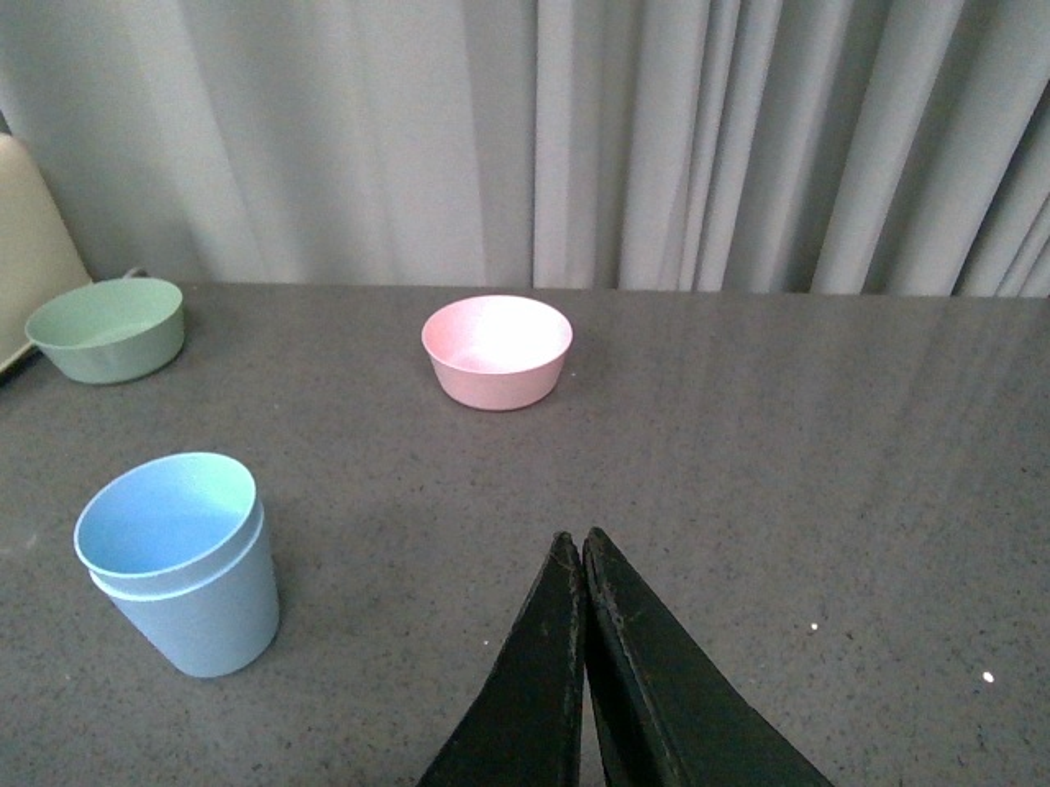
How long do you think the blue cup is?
It comes to about 112 millimetres.
